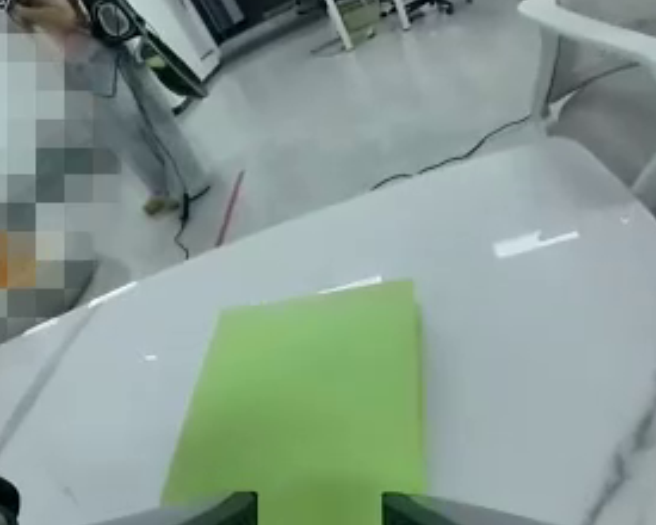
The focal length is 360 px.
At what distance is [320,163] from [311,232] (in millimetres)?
1196

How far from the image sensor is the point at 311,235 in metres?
0.36

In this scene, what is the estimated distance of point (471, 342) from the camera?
215 millimetres

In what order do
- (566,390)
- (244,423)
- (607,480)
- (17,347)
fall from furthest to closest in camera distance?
(17,347)
(244,423)
(566,390)
(607,480)

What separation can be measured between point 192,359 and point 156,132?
1.65 m

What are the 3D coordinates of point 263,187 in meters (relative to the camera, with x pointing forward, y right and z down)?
(1.557, -0.277, -0.330)

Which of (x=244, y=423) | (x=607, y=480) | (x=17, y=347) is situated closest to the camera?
(x=607, y=480)

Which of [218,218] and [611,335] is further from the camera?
[218,218]

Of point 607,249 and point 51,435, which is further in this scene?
point 51,435

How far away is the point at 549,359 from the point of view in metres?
0.19

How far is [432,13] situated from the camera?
2860 millimetres

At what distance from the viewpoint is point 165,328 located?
352 mm

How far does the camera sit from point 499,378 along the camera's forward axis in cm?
19.1

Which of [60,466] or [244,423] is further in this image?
[60,466]

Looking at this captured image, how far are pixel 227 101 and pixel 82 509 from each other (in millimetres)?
3442

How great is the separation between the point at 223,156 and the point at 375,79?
99.1 centimetres

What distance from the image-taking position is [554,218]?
25.8 centimetres

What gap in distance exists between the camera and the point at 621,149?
33.3 centimetres

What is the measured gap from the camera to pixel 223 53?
5453 mm

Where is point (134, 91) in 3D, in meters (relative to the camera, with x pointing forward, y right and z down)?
(1.509, -0.880, -0.815)

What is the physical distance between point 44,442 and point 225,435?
29.3 centimetres

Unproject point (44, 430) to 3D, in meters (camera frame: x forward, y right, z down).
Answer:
(0.321, -0.331, 0.184)

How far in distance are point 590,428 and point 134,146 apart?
6.286 feet
